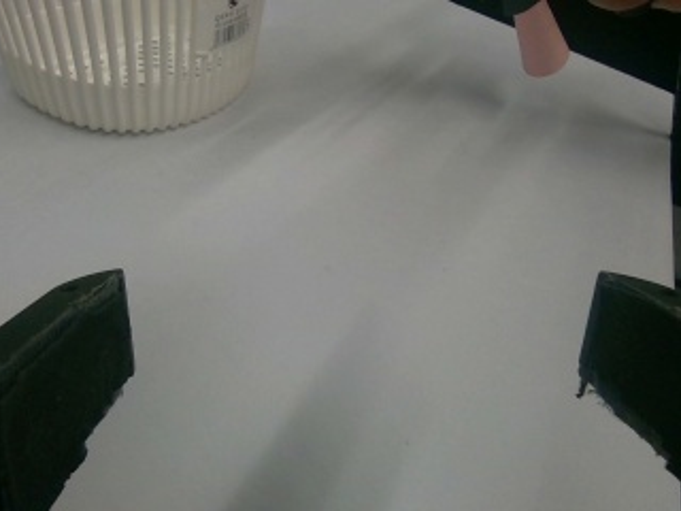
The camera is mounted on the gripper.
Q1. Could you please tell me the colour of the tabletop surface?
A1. Light grey or white

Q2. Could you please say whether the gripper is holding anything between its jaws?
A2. No

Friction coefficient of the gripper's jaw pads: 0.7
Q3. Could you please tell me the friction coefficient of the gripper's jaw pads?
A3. The friction coefficient of the gripper's jaw pads is 0.7.

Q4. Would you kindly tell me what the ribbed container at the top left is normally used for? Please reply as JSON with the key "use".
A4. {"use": "holding or storing items"}

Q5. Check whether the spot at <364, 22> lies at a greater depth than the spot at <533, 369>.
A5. yep

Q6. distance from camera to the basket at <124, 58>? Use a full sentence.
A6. The z-distance from the camera to the basket at <124, 58> is 0.22 m.

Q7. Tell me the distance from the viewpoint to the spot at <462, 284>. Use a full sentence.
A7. From the lens, the spot at <462, 284> is about 0.24 m away.

